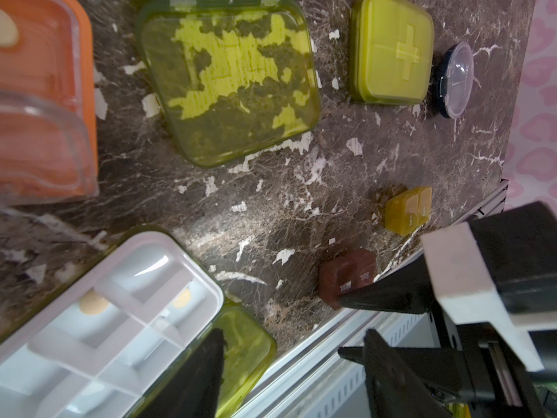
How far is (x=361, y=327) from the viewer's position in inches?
10.97

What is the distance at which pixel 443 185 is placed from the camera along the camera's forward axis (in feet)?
1.088

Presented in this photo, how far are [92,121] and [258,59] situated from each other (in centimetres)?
9.3

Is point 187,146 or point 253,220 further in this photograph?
point 253,220

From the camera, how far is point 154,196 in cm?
12.8

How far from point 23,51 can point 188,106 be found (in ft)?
0.188

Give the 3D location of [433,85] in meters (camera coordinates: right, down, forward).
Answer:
(0.181, -0.135, 0.260)

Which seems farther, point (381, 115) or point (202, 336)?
point (381, 115)

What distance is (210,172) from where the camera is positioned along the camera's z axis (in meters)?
0.141

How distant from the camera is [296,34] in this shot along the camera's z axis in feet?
0.500

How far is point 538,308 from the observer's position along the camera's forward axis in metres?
0.077

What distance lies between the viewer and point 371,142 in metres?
0.219

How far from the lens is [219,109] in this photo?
0.445ft

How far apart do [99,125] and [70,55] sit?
27 mm

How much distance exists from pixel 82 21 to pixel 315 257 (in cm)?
19.0

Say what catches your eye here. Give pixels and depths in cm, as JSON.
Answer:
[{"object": "small pillbox", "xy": [408, 210], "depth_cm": 23.9}]

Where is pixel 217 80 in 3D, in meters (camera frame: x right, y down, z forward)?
(-0.034, -0.067, 0.132)

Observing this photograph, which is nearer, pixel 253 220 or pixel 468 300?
pixel 468 300
